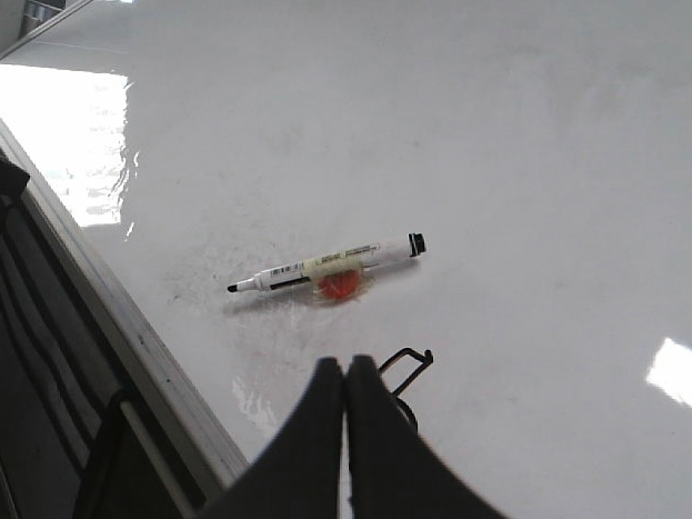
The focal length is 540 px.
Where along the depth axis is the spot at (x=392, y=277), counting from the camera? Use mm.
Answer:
371mm
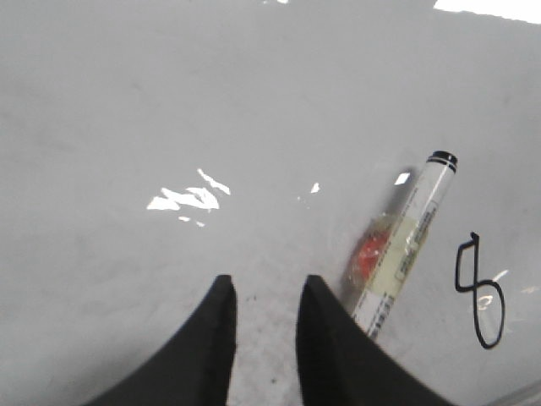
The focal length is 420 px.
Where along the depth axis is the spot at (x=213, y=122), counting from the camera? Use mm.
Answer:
177mm
